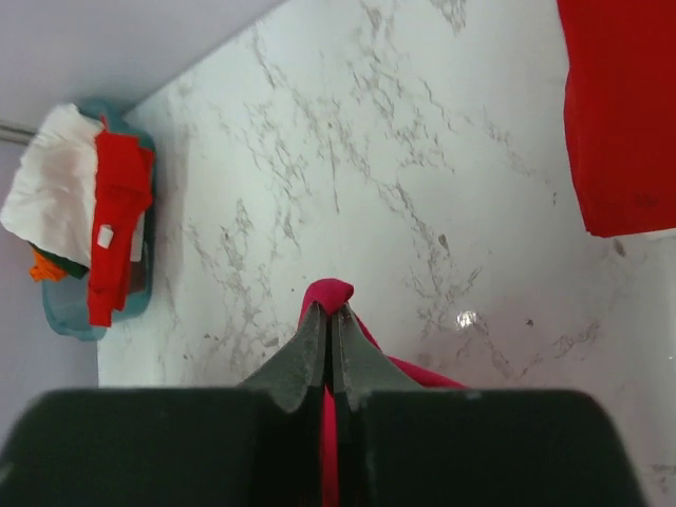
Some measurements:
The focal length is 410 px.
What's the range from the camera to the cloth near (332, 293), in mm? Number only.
154
